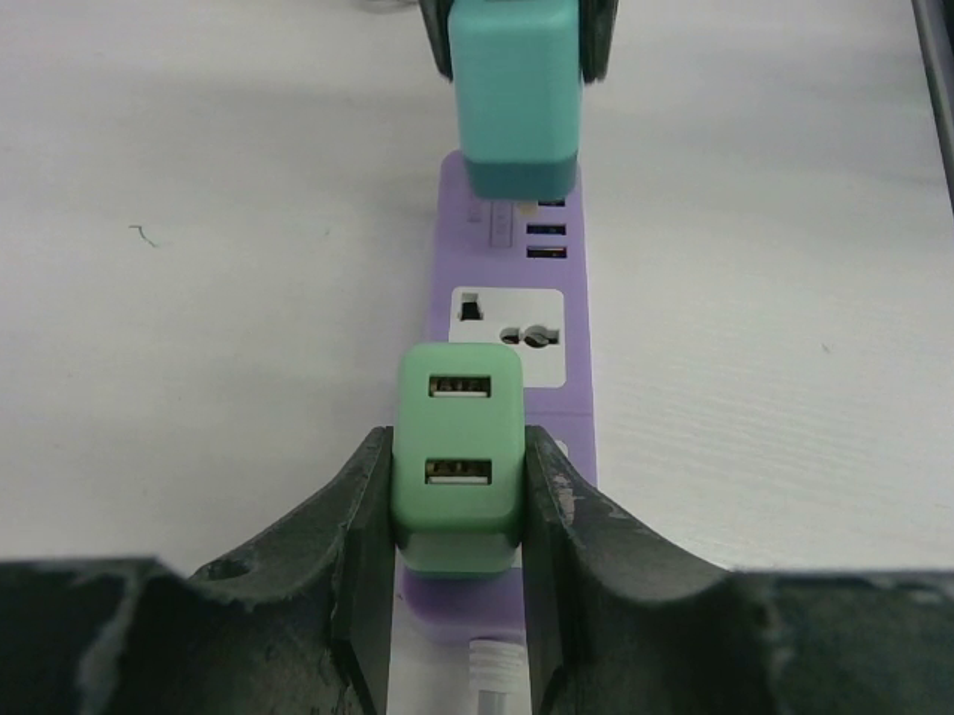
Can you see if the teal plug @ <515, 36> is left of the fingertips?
no
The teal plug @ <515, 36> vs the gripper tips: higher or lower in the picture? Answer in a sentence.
The teal plug @ <515, 36> is higher in the picture.
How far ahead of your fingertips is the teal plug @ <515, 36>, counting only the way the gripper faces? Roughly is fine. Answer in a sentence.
Depth-wise, along the approach, the teal plug @ <515, 36> lies in front of the fingers by 5cm.
